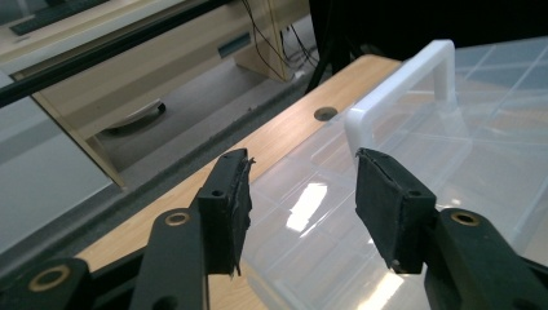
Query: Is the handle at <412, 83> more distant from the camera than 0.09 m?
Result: Yes
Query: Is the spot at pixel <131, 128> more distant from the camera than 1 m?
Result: Yes
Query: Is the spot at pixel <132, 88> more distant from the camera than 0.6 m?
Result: Yes
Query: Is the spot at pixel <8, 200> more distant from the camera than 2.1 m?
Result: No
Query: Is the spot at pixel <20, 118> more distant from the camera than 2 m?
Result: No
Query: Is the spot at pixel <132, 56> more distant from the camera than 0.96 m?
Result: Yes
